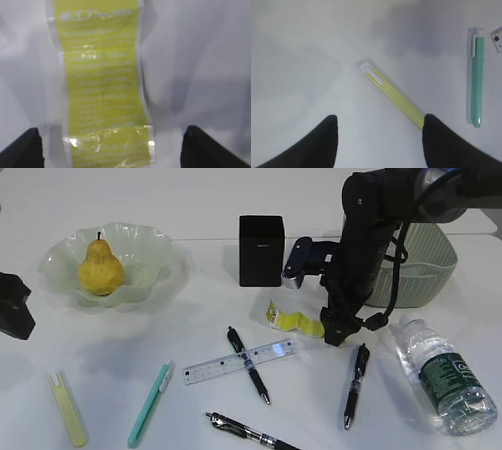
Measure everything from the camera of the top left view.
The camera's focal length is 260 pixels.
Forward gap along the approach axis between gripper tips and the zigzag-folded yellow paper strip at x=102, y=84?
11 millimeters.
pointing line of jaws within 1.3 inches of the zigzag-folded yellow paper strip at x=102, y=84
Yes.
